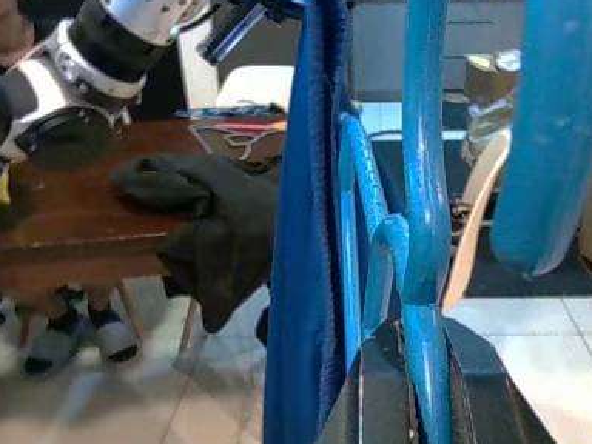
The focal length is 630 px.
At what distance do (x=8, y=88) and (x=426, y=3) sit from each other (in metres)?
0.402

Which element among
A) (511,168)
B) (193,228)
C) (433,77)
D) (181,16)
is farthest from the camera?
(193,228)

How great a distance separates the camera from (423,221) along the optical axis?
0.280 feet

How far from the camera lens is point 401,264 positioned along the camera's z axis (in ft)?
0.306

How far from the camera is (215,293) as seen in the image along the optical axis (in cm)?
91.7

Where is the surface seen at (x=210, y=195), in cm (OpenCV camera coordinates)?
(-12.2, -3.8, 92.6)

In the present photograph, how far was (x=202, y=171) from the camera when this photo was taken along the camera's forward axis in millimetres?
941

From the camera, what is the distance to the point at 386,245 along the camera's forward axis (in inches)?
4.42

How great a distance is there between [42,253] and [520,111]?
94.7 cm

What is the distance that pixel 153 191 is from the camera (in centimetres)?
94.8

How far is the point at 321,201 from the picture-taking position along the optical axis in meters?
0.201

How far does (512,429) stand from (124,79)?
1.369ft

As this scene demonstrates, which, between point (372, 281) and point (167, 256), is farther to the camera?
point (167, 256)

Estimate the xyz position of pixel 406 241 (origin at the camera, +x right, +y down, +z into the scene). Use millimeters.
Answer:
(16, 3, 91)

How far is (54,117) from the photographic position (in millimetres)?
441

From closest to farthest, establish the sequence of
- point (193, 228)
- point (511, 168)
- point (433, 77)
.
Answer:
1. point (511, 168)
2. point (433, 77)
3. point (193, 228)

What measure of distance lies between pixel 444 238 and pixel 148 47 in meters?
0.381

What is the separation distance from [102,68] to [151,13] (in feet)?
0.181

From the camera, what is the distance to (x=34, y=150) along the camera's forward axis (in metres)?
0.447

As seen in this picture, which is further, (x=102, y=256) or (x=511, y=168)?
(x=102, y=256)

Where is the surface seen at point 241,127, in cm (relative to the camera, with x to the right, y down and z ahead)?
(-9.7, -17.1, 116.7)
